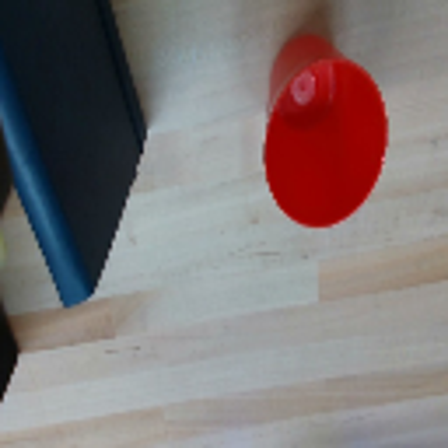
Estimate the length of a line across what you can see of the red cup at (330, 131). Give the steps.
True size ≈ 8.4 cm
Edge pixels: (267, 131), (386, 131)
Size in pixels = 386 − 267 = 119 px
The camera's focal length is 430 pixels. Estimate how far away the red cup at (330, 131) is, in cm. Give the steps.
Depth = focal length × true size / size in pixels = 430 × 8.4 / 119 = 30.4 cm
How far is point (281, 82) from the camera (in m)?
0.26
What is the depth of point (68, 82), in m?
0.22
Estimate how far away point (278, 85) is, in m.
0.26
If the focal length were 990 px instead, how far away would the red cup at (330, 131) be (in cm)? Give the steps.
Depth = focal length × true size / size in pixels = 990 × 8.4 / 119 = 69.9 cm
